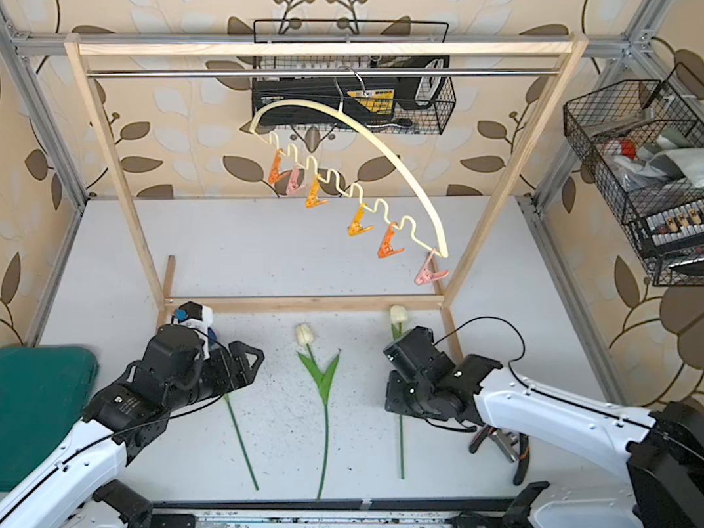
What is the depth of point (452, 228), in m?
0.834
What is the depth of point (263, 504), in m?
0.817
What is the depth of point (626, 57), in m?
0.927
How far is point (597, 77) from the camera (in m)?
1.001
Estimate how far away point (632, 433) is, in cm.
46.0
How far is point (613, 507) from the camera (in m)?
0.519
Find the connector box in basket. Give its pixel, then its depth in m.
(664, 228), 0.709 m
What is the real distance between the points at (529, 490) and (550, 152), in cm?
78.6
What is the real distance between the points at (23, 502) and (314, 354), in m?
0.583
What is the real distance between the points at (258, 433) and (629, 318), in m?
0.769
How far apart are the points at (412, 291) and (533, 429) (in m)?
0.529
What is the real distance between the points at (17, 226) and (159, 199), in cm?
35.4
